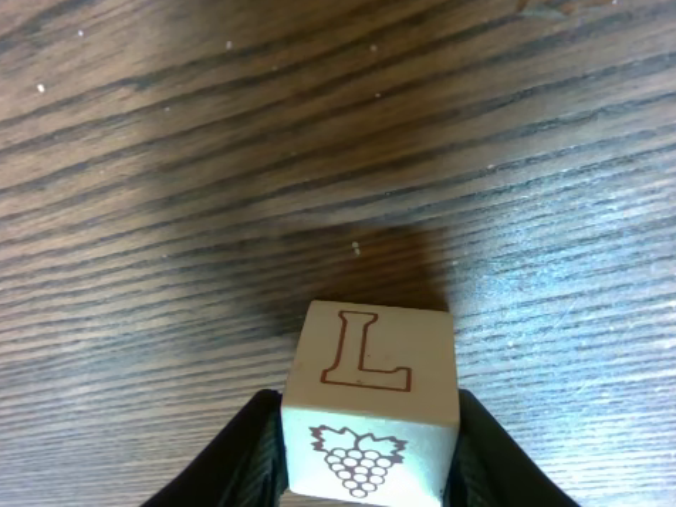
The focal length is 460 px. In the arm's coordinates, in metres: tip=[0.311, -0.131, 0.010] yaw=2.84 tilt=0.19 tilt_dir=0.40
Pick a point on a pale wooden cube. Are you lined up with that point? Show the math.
Pale wooden cube: pixel (371, 392)
Going straight down, the gripper lands at: (347, 416)
Gap right in the picture ≈ 0.006 m
Gap up in the picture ≈ 0.014 m
Picture right, in the arm's axes = (cos(yaw), sin(yaw)) = (cos(2.84), sin(2.84)) = (-0.955, 0.297)
Picture up, in the arm's axes = (-sin(yaw), cos(yaw)) = (-0.297, -0.955)
Move = gap right × picture right + gap up × picture up = 0.006 × (-0.955, 0.297) + 0.014 × (-0.297, -0.955) = (-0.010, -0.012) m
New position = tip + move = (0.311, -0.131) + (-0.010, -0.012) = (0.301, -0.143) m
Distance to move = √((-0.010)² + (-0.012)²) = 0.016 m
Lined up (within 0.02 m)? 0.016 < 0.02, so yes
